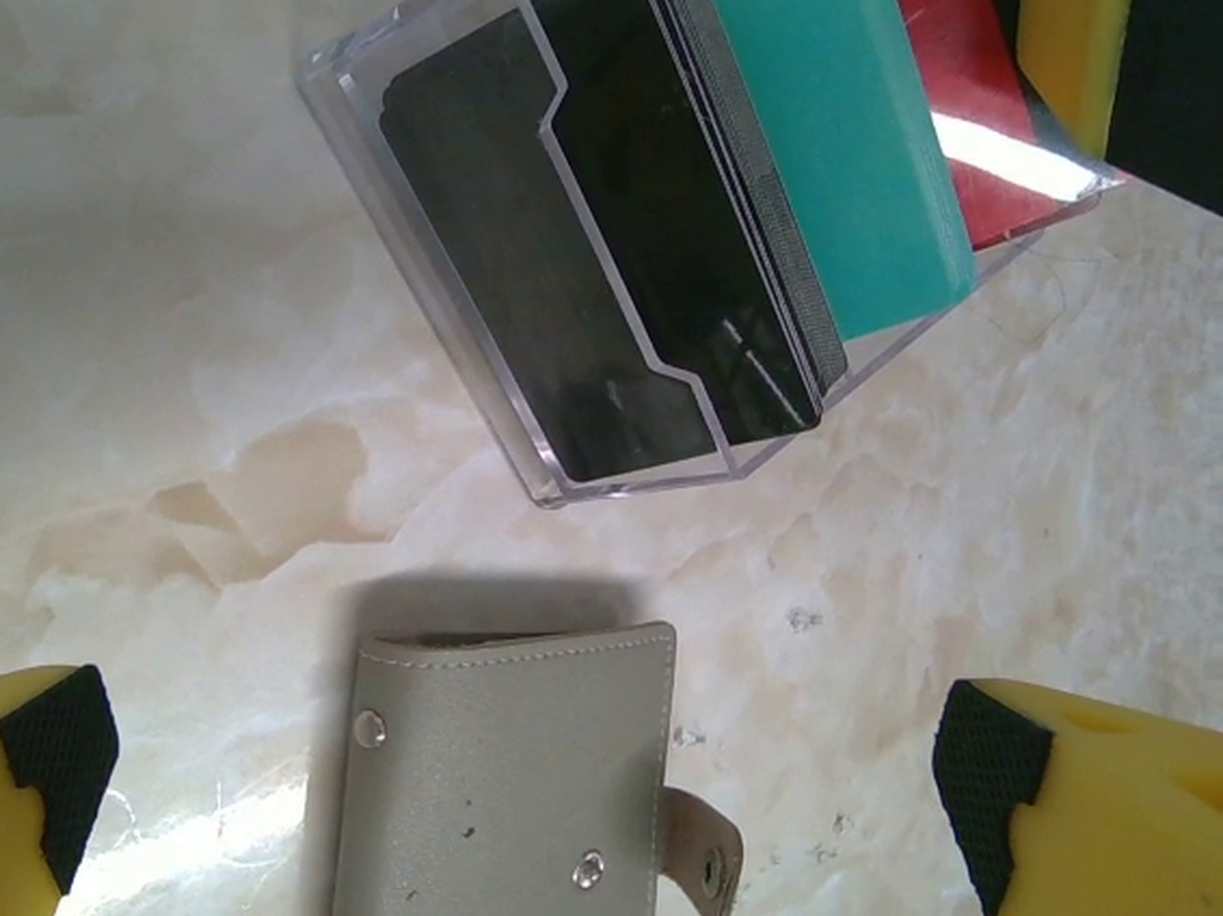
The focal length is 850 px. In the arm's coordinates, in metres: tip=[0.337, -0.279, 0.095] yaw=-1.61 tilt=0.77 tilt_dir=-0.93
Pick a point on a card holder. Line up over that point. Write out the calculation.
Card holder: pixel (513, 748)
Where the gripper would land: (266, 588)
Gap right in the image ≈ 0.043 m
Gap up in the image ≈ -0.033 m
Image right, in the arm's axes = (cos(yaw), sin(yaw)) = (cos(-1.61), sin(-1.61)) = (-0.039, -0.999)
Image up, in the arm's axes = (-sin(yaw), cos(yaw)) = (0.999, -0.039)
Move = gap right · image right + gap up · image up = 0.043 · (-0.039, -0.999) + (-0.033) · (0.999, -0.039) = (-0.035, -0.042) m
Goal = tip + move = (0.337, -0.279) + (-0.035, -0.042) = (0.302, -0.321) m
Length of the move = √((-0.035)² + (-0.042)²) = 0.055 m
Lined up before the move (within 0.02 m)? 0.055 ≥ 0.02, so no
